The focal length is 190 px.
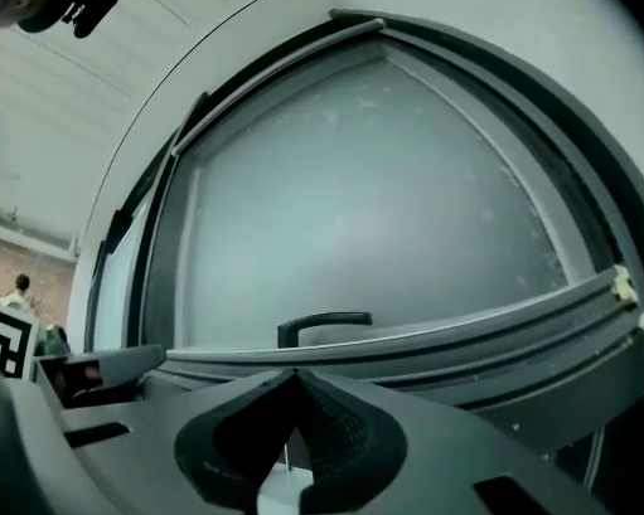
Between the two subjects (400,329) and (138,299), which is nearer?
(400,329)

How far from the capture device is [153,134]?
3.194 feet

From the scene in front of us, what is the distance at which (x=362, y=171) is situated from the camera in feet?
1.005

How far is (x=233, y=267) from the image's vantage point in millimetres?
363

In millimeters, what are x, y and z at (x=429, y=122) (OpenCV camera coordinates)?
(193, -238, 286)

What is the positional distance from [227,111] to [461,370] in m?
0.800

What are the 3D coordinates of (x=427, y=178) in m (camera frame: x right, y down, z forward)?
(0.155, -0.116, 0.257)

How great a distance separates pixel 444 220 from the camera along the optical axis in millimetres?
230

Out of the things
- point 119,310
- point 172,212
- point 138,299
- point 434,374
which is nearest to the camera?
point 434,374

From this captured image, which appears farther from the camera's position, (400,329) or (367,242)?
(367,242)

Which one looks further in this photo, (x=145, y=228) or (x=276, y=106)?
(x=276, y=106)

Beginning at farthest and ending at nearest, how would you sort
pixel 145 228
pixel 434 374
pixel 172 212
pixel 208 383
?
pixel 172 212 → pixel 145 228 → pixel 208 383 → pixel 434 374

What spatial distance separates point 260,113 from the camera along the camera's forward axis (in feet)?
1.812

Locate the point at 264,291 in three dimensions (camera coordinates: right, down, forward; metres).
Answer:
(-0.099, 0.058, 0.310)

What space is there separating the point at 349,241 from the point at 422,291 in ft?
0.387

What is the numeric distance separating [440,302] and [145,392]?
1.999ft

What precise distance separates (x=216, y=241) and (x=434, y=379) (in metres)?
0.478

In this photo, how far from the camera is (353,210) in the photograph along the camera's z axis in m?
0.289

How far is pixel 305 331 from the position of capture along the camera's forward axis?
24.4cm

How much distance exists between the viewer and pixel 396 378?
143mm

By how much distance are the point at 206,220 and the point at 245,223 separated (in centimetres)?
18.3

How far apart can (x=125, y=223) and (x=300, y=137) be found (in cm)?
229.6

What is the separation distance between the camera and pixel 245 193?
16.89 inches
